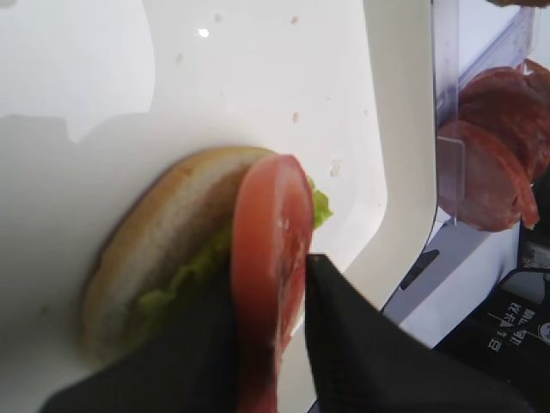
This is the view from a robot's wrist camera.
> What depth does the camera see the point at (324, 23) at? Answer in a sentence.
The estimated depth of the point at (324, 23) from the camera is 153 millimeters.
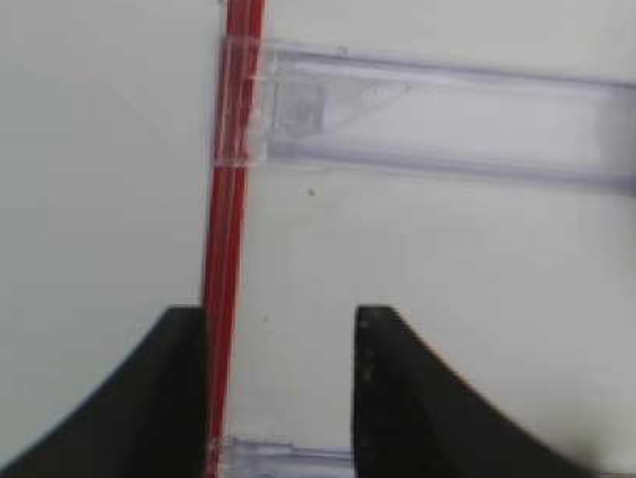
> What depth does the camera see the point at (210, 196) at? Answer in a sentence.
The estimated depth of the point at (210, 196) from the camera is 240 millimeters.
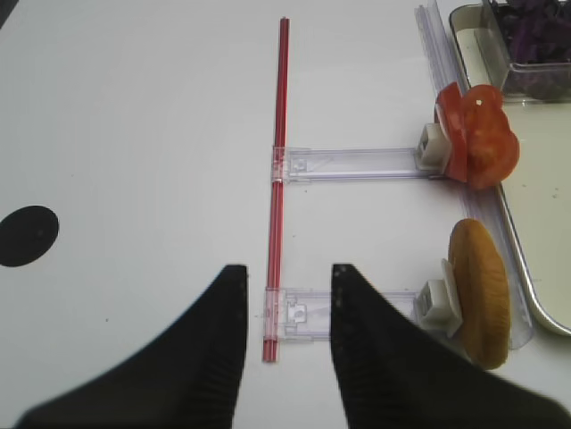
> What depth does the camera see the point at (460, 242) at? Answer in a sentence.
The estimated depth of the point at (460, 242) from the camera is 274 millimeters.
